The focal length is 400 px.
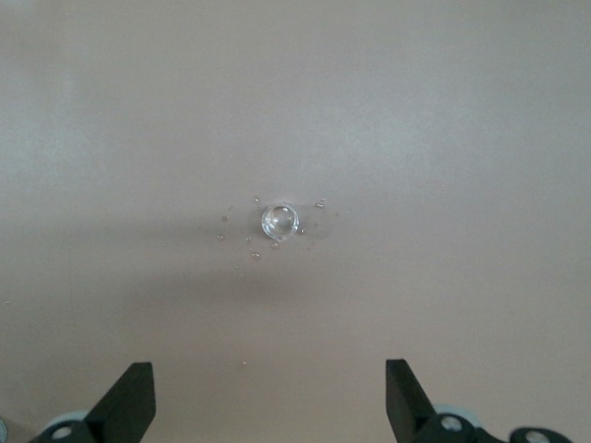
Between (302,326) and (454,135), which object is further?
(302,326)

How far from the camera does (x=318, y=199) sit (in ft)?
1.985

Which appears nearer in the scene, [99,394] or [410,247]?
[410,247]

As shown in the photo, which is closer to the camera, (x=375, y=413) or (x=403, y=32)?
(x=403, y=32)

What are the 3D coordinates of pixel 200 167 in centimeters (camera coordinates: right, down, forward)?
(-14.5, -8.3, 60.3)

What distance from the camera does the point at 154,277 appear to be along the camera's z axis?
2.052ft

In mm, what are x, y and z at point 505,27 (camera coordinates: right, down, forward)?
(306, -283, 570)

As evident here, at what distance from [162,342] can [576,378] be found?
67.5 centimetres

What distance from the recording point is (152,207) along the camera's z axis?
61.2 cm

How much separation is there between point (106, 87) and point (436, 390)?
27.78 inches

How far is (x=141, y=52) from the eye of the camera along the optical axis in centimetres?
58.4

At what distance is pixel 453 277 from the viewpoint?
2.017 feet

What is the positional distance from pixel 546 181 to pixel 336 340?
40.8cm

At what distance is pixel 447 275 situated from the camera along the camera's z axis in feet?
2.016

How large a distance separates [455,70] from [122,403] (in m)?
0.608

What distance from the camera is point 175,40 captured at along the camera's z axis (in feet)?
1.905

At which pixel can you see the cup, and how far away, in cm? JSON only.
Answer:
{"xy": [279, 222], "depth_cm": 61.0}

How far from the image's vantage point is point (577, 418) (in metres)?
0.637
